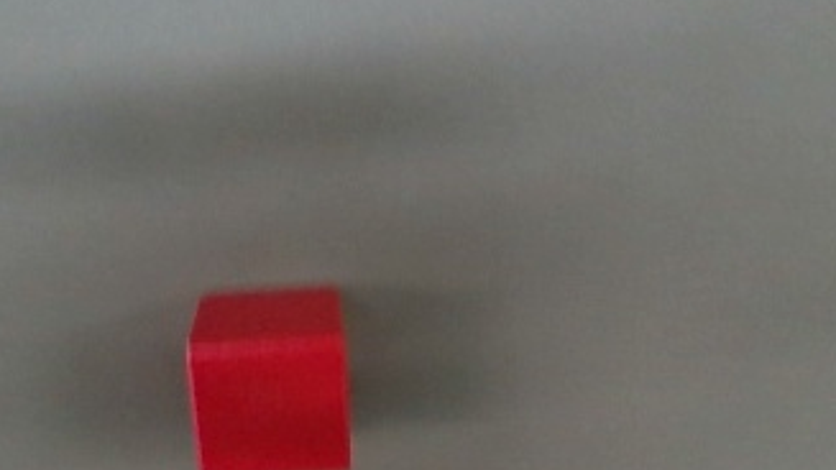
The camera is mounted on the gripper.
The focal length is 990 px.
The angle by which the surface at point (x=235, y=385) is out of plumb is 87 degrees.
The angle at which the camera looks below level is 73 degrees.
